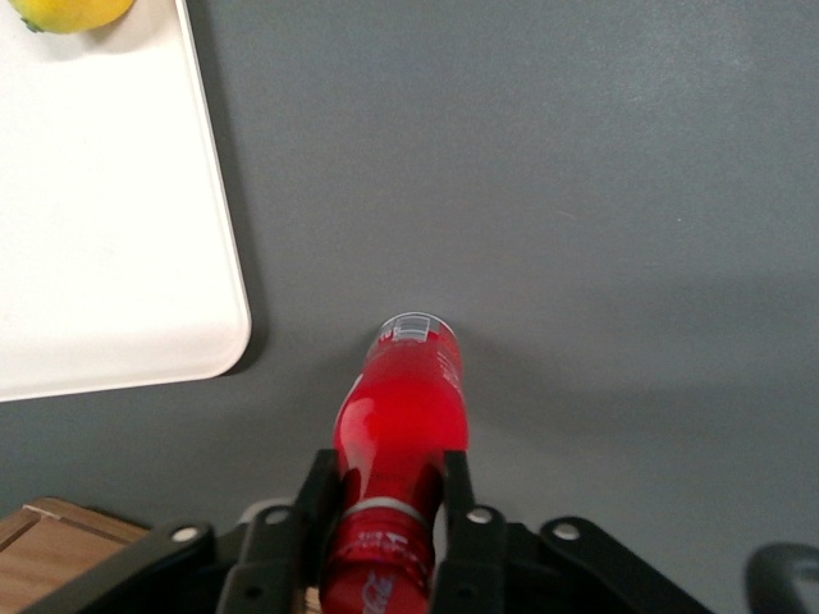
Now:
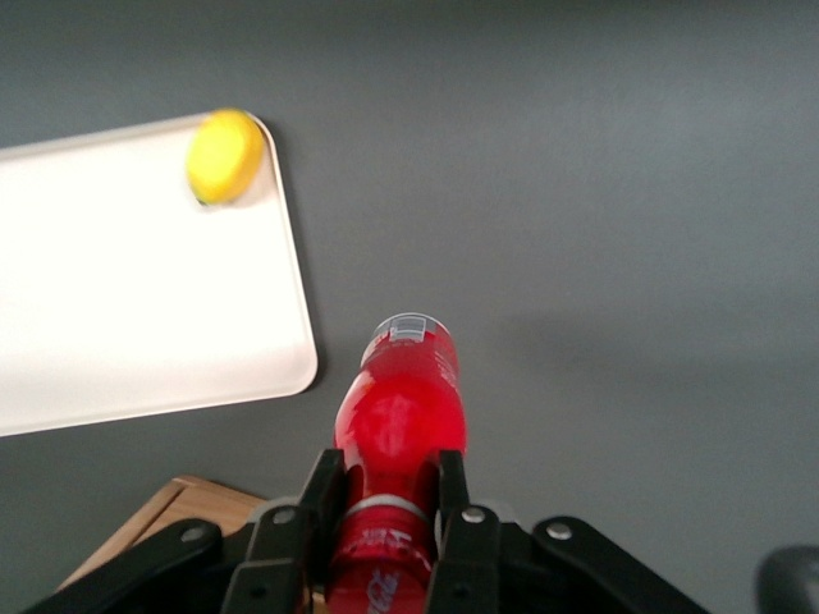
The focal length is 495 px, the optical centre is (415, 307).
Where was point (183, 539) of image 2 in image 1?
on the gripper
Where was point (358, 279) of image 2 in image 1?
[321, 186]
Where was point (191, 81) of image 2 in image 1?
out of view
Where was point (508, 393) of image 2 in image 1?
[566, 386]
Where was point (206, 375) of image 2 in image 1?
[73, 341]
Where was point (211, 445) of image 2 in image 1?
[87, 453]
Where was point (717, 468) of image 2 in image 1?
out of view
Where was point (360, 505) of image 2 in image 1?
moved
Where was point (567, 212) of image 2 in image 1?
[689, 75]
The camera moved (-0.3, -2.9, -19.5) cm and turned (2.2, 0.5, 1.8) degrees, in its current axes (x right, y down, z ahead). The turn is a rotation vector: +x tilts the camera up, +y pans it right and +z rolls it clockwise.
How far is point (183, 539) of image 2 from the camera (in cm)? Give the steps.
In image 1: it moves with the camera, so can't triangulate
Depth by eye: about 10.0 cm
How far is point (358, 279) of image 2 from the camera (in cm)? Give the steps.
In image 1: (321, 186)
Lens distortion: small
Corrected for the turn = (321, 186) rotated by (-2.2, -0.5, -1.8) degrees = (314, 209)
Shift in y = 209 - 279 = -70 px
Pixels from centre = 209 - 307 = -98 px
Depth = (focal length * move down - pixels from centre * move ahead) / shift = (495 * (-2.9) - (-98) * (-19.5)) / (-70) = (-1435.5 - 1911) / (-70) = -3346.5 / (-70) = 47.8 cm
